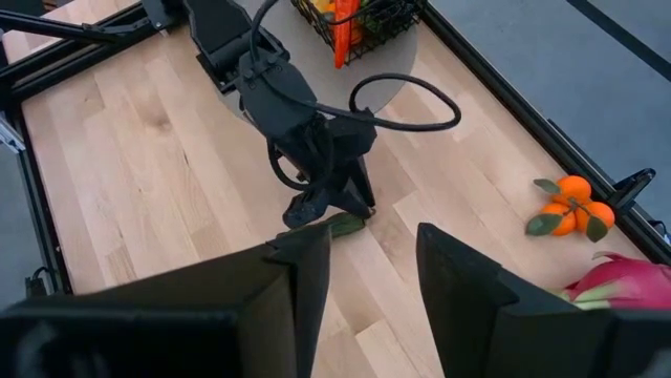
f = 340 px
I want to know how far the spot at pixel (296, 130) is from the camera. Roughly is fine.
Approximately 34 cm.
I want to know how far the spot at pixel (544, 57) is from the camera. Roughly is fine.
Approximately 154 cm.
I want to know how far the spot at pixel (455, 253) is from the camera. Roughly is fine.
Approximately 8 cm.
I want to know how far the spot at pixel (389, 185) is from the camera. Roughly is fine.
Approximately 51 cm.
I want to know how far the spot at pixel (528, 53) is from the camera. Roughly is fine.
Approximately 156 cm.
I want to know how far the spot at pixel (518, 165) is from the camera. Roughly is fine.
Approximately 50 cm.
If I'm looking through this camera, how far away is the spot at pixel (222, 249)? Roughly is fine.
Approximately 50 cm.
